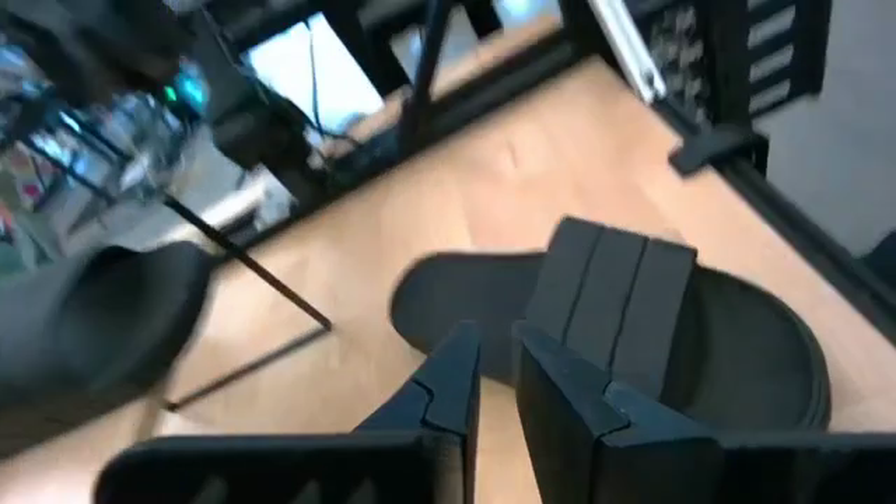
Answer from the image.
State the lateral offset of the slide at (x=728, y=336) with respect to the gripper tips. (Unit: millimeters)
Right 119 millimeters
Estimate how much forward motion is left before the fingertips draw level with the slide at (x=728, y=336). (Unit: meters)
About 0.089 meters
